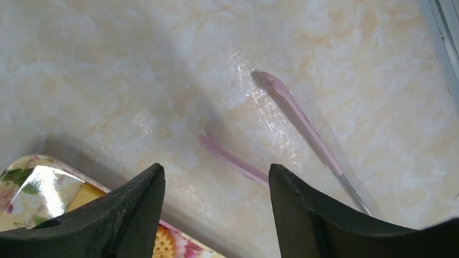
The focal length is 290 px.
- How far across, left or right, is the floral tray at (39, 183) from the jaws (millimeters)? Count right as positive.
= -128
- how far do the fingers have to go forward to get to the floral tray
Answer in millimeters.
= 20
